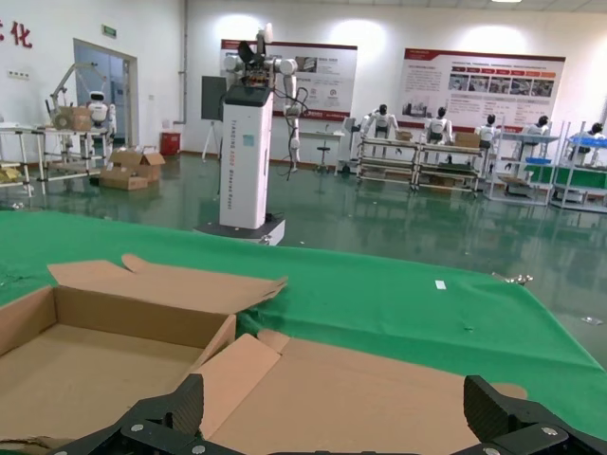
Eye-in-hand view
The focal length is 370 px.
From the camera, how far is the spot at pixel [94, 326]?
About 0.48 metres
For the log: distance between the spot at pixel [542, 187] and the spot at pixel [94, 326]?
About 6.12 metres
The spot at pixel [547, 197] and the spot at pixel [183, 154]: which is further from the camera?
The spot at pixel [183, 154]
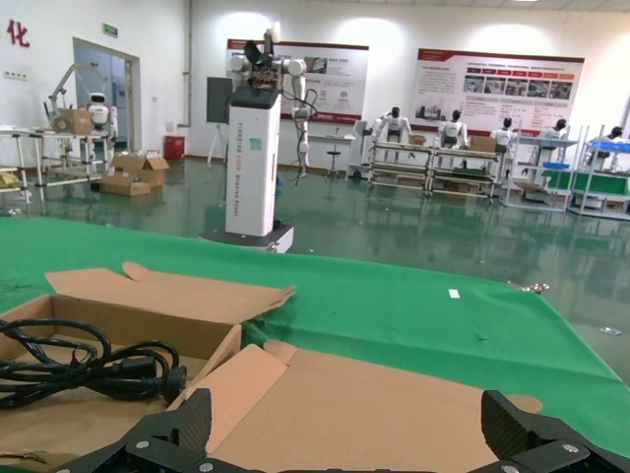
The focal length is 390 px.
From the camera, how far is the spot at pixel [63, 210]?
About 3.80 metres
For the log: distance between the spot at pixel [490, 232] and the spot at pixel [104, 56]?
About 5.67 metres
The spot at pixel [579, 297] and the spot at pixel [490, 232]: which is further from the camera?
The spot at pixel [490, 232]
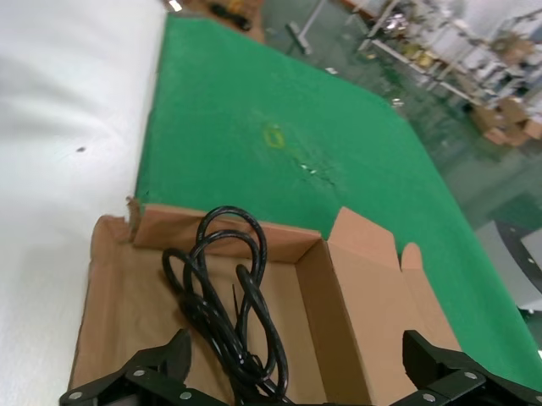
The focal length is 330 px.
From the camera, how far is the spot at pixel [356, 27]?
About 4.52 metres
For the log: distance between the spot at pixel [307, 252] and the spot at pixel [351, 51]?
About 4.03 metres
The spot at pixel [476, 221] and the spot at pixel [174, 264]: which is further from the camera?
The spot at pixel [476, 221]
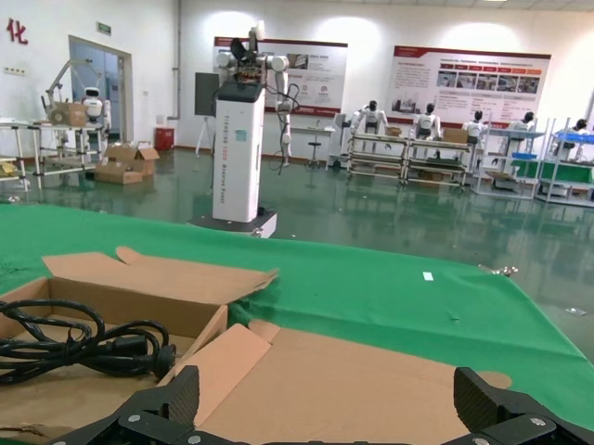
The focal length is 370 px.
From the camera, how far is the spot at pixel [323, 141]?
About 6.36 metres
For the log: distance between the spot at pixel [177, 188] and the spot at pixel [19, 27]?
About 2.71 metres
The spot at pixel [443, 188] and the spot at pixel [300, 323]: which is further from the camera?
The spot at pixel [443, 188]
